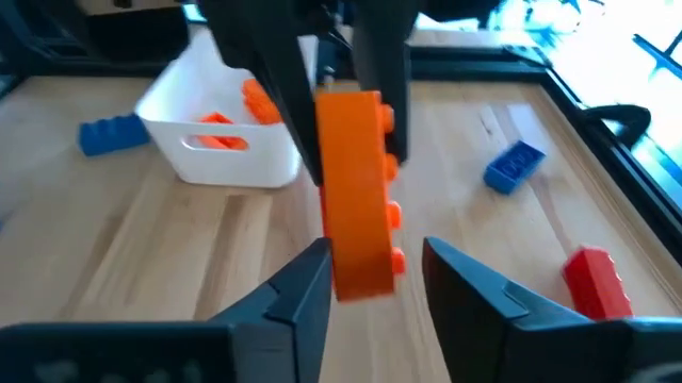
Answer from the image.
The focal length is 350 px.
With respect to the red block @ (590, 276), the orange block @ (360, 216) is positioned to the left in the frame.
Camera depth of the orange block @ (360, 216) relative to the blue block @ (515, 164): closer.
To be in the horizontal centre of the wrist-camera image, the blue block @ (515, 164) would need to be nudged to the left.
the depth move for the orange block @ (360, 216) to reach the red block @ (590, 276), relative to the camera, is farther
